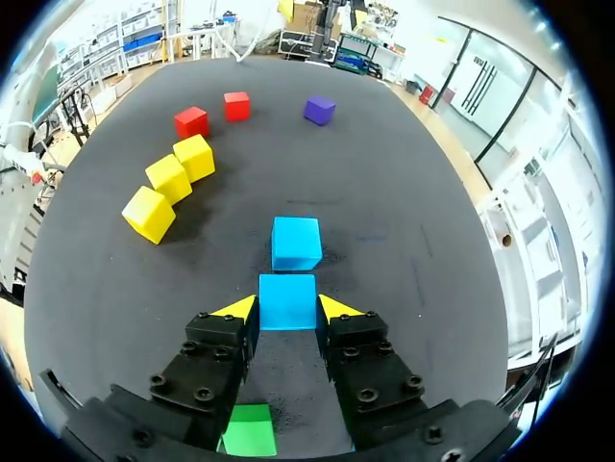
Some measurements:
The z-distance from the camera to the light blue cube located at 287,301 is 9.6 centimeters.
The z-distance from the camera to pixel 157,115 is 22.5 centimeters.
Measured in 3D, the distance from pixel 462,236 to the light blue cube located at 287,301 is 26.1 centimeters.
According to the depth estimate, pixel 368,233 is 18.0 centimeters from the camera.
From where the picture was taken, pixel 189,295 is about 12.7 centimeters away.
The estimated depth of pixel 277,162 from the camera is 20.6 centimeters.
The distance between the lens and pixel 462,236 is 20.7 centimeters.
